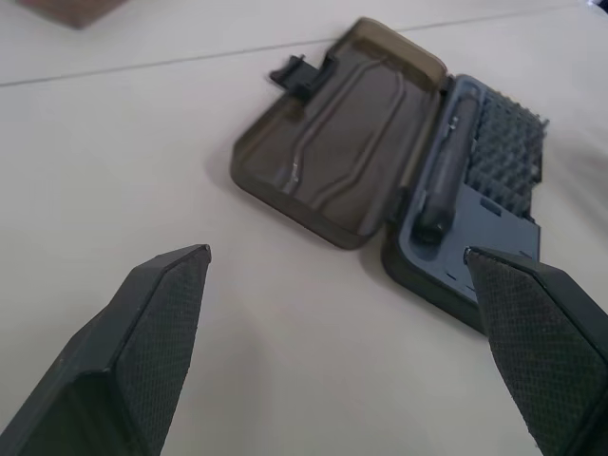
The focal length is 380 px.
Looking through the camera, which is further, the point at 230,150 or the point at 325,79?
the point at 325,79

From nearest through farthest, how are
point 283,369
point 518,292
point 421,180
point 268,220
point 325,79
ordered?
point 518,292, point 283,369, point 268,220, point 421,180, point 325,79

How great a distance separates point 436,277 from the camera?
0.580ft

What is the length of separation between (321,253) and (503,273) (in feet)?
0.33

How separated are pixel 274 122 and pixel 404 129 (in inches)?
3.41

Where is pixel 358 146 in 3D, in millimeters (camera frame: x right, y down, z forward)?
(31, -48, 217)

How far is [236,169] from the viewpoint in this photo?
18.0 centimetres

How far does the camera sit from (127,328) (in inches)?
2.38

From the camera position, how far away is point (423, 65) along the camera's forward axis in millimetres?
282

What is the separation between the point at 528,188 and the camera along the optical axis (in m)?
0.23

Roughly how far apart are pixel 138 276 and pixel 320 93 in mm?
188

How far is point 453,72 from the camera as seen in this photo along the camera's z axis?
0.30 metres

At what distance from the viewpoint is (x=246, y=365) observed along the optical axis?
0.13m

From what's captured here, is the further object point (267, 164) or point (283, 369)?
point (267, 164)

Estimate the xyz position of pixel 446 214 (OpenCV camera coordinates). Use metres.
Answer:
(0.071, -0.008, 0.190)

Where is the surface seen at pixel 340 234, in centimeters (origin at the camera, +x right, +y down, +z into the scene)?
(1.7, 0.2, 18.2)

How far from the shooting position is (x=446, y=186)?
0.670 feet

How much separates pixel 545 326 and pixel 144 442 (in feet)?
0.24

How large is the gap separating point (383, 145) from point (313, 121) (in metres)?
0.04

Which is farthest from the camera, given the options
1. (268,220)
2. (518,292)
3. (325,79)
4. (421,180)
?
(325,79)

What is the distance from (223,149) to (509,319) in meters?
0.15

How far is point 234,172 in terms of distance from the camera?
0.18 meters

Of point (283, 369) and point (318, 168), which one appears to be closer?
point (283, 369)
